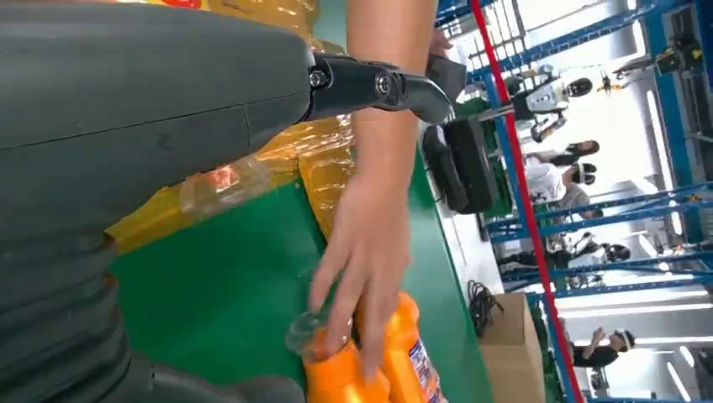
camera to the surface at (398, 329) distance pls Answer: 34.8 cm
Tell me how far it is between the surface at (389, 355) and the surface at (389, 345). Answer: 1.0 cm
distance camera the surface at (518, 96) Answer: 320.8 cm
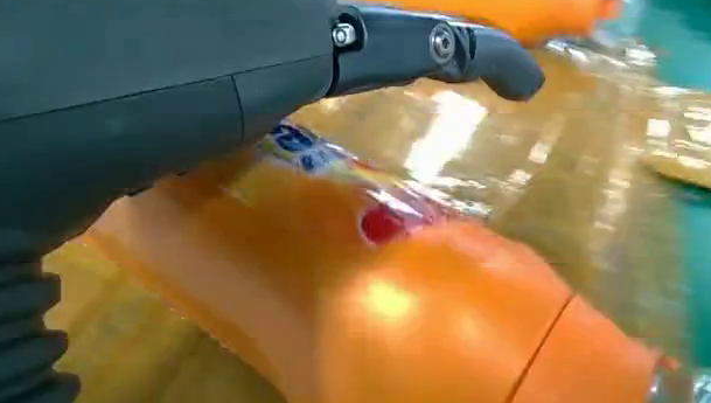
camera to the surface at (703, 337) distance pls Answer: 13.7 cm
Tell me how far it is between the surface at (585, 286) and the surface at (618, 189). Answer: 5.6 cm
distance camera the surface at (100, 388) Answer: 12.5 cm
